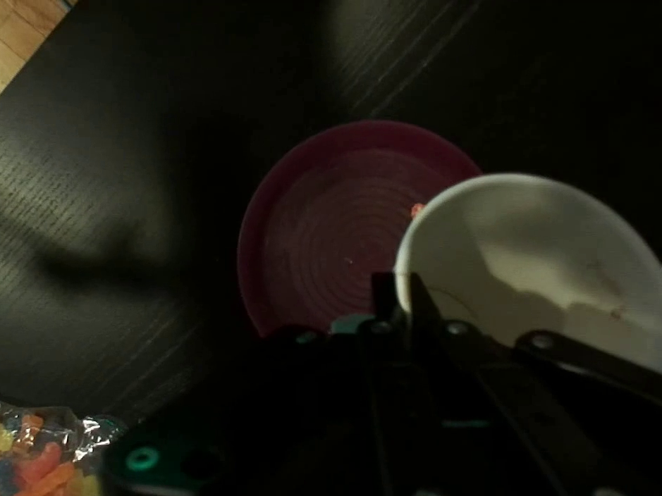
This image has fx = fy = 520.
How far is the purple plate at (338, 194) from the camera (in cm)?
35.3
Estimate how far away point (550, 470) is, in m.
0.07
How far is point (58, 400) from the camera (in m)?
0.37
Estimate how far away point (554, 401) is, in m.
0.09
